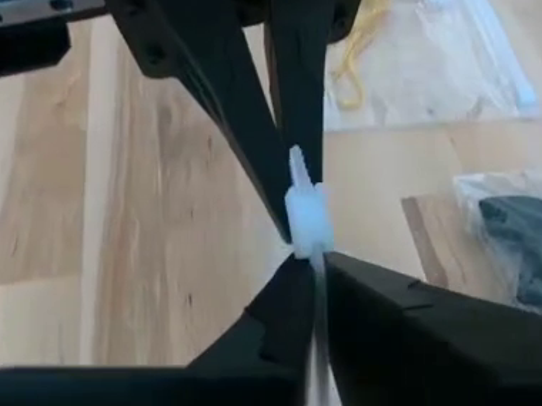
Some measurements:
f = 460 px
How far from the camera would you say pixel (191,218) is? about 25.6 cm
For pixel (217,158) and pixel (372,311), whose distance to the camera is larger? pixel (217,158)
Find the depth of pixel (214,190). about 26.4 cm
I need to know which is nearer the camera, pixel (216,324) or pixel (458,147). pixel (216,324)
